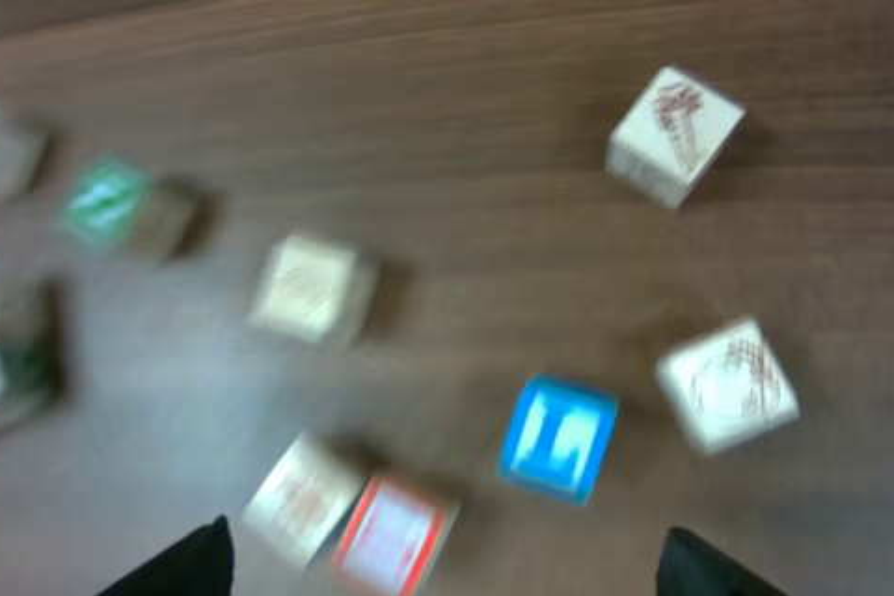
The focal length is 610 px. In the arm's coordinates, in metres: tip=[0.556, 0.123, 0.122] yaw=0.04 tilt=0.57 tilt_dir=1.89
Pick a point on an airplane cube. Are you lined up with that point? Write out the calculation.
Airplane cube: pixel (565, 418)
Where the gripper would land: (500, 477)
Gap right in the image ~ 0.021 m
Gap up in the image ~ 0.019 m
Image right, in the arm's axes = (cos(yaw), sin(yaw)) = (cos(0.04), sin(0.04)) = (0.999, 0.040)
Image up, in the arm's axes = (-sin(yaw), cos(yaw)) = (-0.040, 0.999)
Move = gap right * image right + gap up * image up = 0.021 * (0.999, 0.040) + 0.019 * (-0.040, 0.999) = (0.020, 0.020) m
New position = tip + move = (0.556, 0.123) + (0.020, 0.020) = (0.576, 0.143) m
Distance to move = sqrt(0.020**2 + 0.020**2) = 0.028 m
Lined up (within 0.02 m)? 0.028 >= 0.02, so no
